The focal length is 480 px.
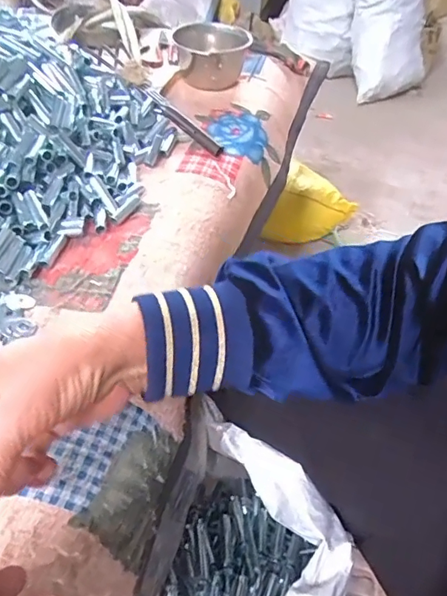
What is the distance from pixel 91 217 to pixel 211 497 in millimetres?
375

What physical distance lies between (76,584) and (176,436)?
132 millimetres

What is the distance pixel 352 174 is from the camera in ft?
5.232

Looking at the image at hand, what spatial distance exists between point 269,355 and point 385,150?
61.47 inches

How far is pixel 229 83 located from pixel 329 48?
1.608m

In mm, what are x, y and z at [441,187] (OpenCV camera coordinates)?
(684, -347, 1512)

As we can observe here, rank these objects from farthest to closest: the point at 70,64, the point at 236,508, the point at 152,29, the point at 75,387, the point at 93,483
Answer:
the point at 152,29
the point at 70,64
the point at 236,508
the point at 93,483
the point at 75,387

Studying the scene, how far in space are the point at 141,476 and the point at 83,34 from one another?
30.37 inches

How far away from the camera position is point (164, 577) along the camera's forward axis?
40.9 centimetres

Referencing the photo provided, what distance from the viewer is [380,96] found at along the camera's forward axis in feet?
6.937

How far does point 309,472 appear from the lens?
42.8 cm

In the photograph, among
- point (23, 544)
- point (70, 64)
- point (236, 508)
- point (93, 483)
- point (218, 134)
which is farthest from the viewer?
point (218, 134)

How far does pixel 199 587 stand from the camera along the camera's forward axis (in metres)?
0.427

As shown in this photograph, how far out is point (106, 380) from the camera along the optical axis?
0.260 metres

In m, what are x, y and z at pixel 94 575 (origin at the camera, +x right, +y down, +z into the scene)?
(-0.079, 0.170, 0.298)

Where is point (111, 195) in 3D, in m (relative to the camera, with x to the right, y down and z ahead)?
(-0.120, -0.110, 0.519)

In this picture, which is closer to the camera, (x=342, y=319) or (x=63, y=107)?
(x=342, y=319)

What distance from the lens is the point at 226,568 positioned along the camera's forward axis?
0.457 meters

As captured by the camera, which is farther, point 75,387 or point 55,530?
point 55,530

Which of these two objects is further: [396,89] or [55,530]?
[396,89]

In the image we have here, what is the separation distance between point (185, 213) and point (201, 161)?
0.108 metres

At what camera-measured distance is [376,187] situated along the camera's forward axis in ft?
5.133

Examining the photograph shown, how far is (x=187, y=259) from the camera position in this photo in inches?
18.61
